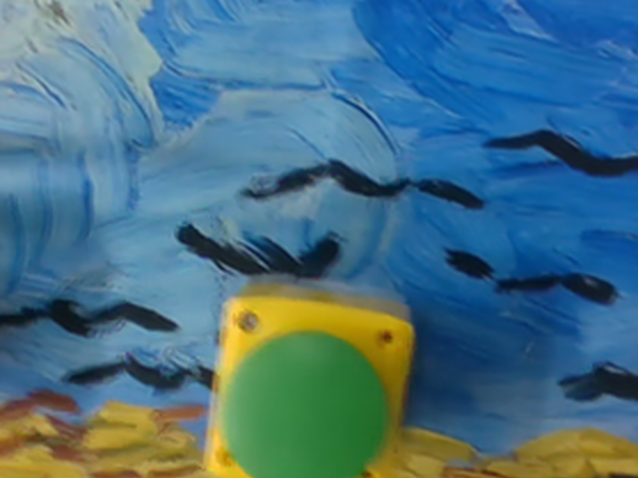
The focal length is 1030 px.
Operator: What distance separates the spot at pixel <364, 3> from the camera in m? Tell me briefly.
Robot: 0.428 meters from the camera.
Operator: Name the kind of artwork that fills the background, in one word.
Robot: Painting
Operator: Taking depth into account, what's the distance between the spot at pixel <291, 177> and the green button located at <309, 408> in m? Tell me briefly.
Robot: Close to 0.113 meters.
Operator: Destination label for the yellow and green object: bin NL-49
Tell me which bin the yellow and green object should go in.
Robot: The yellow and green object should go in bin NL-49.
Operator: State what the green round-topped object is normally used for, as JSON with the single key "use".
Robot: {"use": "being pressed to trigger something"}
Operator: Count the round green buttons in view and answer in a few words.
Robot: Just one button.
